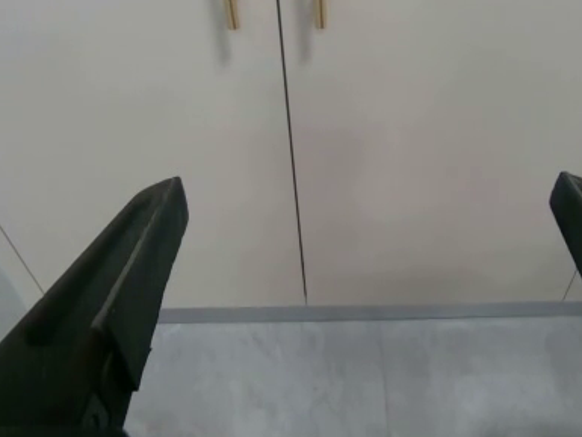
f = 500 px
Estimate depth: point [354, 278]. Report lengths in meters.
It's 0.732 m away.
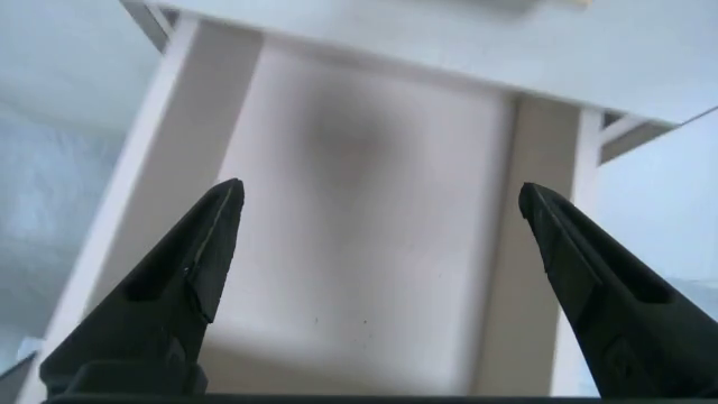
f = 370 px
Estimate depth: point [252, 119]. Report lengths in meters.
It's 0.406 m away.
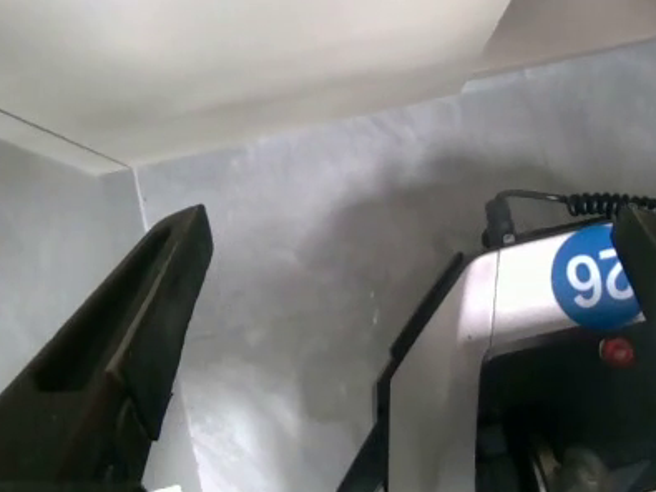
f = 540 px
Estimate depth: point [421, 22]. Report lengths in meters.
It's 0.462 m away.
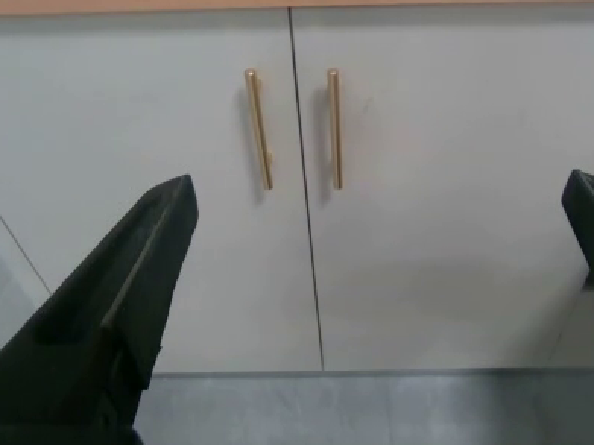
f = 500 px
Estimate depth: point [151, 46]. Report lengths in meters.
It's 0.506 m away.
